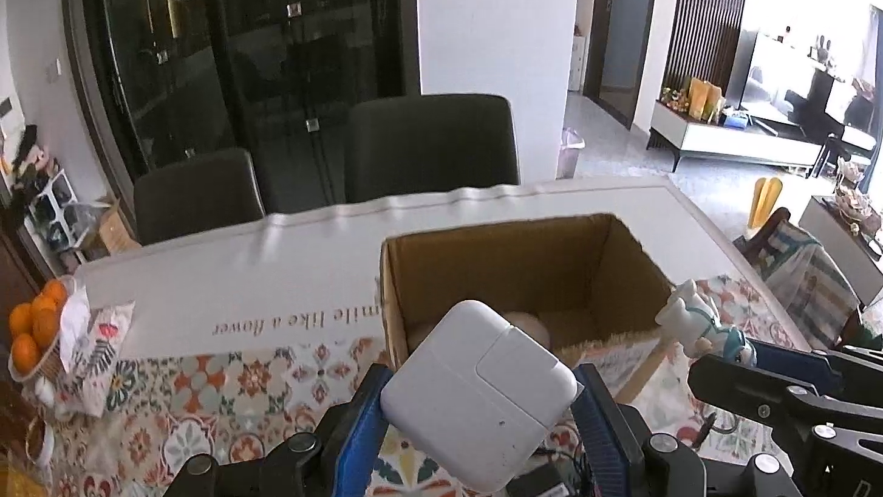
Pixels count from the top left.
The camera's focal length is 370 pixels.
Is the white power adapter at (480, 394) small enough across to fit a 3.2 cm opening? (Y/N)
N

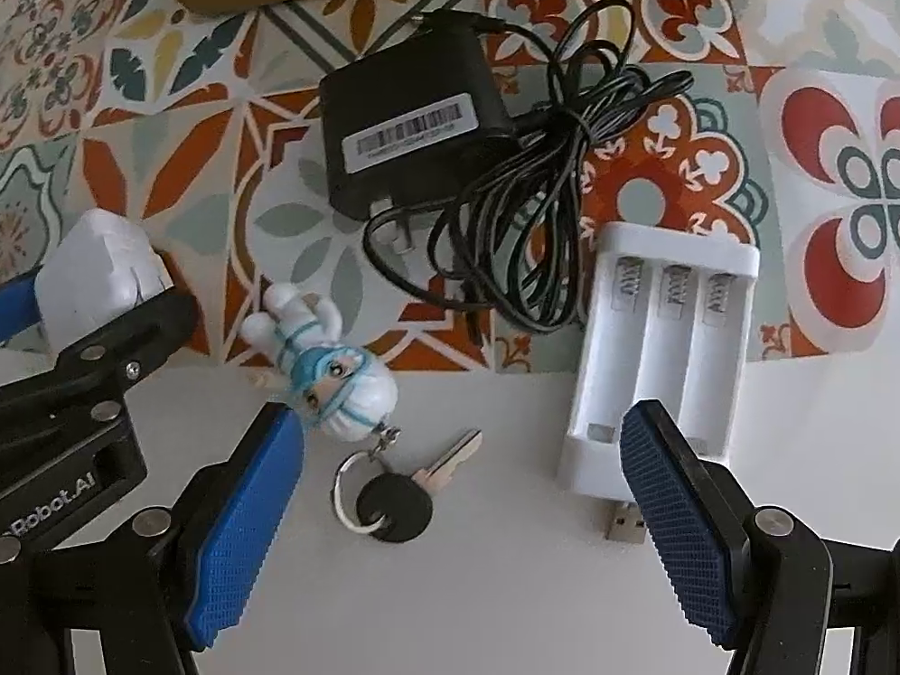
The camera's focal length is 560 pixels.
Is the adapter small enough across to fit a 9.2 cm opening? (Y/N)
Y

